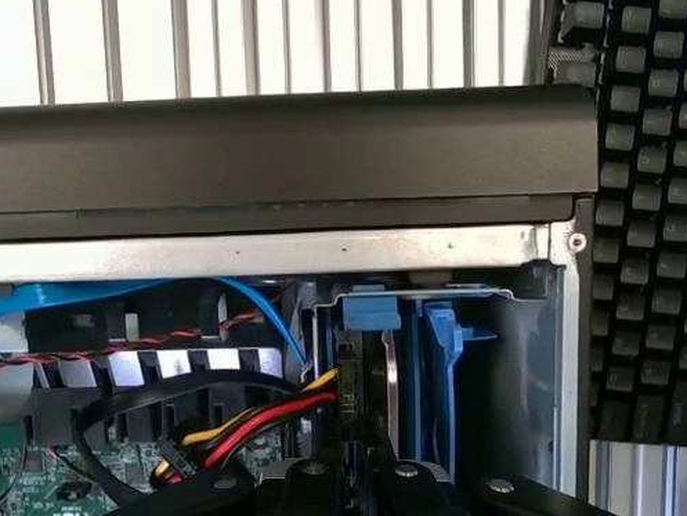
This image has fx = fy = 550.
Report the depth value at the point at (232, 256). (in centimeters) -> 14.4 cm.
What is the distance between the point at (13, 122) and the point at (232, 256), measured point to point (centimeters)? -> 6.9 cm.
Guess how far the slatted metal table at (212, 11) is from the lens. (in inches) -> 12.3 in.
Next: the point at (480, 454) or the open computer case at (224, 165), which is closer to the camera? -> The open computer case at (224, 165).
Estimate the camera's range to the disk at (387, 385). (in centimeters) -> 16.7 cm.
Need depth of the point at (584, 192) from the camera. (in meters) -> 0.147 m.
